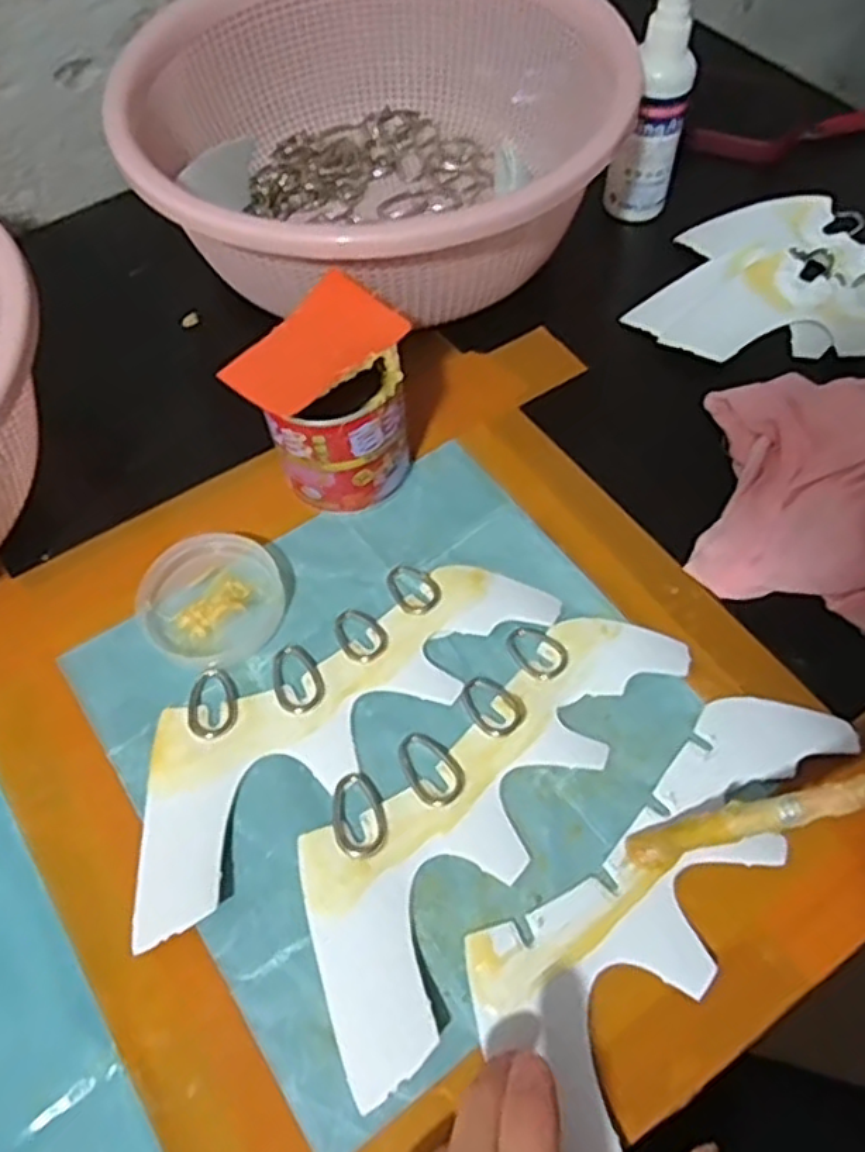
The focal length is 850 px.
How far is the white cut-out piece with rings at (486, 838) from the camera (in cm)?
34.5
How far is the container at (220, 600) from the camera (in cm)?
39.8
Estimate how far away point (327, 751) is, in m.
0.37
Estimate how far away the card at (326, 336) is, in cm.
38.8
